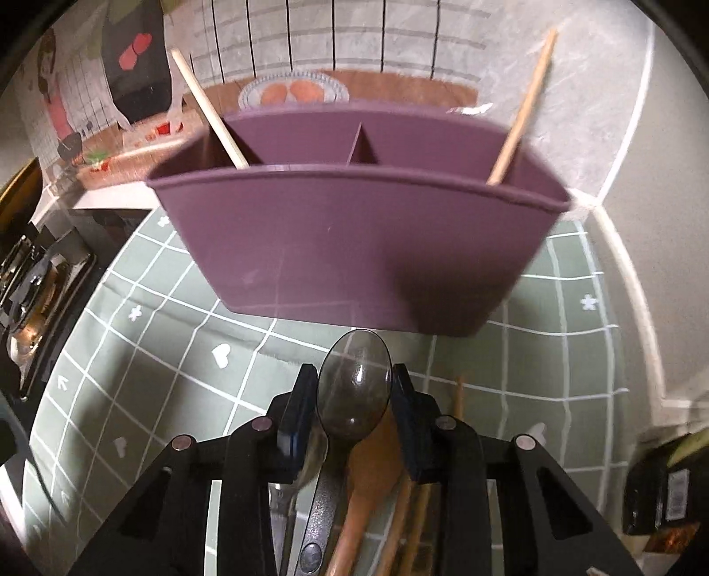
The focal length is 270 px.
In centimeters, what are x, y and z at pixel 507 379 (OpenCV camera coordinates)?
(9.2, 4.8, 14.1)

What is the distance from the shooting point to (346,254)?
11.1cm

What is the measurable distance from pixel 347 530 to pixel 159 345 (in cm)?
16.5

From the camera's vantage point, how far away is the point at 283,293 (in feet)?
0.462

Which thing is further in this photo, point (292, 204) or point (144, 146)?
point (144, 146)

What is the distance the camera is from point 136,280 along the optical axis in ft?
0.611

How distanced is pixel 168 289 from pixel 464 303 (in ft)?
0.694

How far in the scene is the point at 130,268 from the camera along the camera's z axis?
192mm

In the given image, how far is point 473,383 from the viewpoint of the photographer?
0.465ft

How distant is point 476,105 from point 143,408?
1.071 ft

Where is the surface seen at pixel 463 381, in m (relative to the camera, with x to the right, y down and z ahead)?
(0.062, 0.047, 0.143)

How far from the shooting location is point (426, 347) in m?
0.156

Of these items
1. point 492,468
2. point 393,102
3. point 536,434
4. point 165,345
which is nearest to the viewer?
point 492,468

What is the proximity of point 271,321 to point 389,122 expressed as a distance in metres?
0.137

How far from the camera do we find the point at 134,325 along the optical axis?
0.529 ft

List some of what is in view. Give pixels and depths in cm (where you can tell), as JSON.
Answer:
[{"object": "chopstick", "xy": [208, 111], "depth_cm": 11.8}, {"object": "clear smoky spoon", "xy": [355, 381]}, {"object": "purple holder", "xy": [355, 248], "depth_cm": 10.8}]

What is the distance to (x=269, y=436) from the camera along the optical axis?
7.2cm
